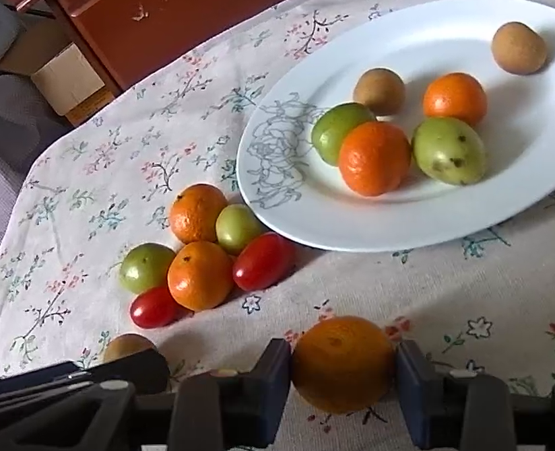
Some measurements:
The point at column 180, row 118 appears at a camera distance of 38.7 cm.
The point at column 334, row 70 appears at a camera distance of 30.8 cm.
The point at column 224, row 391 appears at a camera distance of 9.9 cm.
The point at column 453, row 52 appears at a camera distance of 27.1 cm.
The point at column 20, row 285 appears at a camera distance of 35.2 cm.
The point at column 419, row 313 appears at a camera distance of 17.9 cm.
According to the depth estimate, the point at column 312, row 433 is 16.8 cm from the camera.
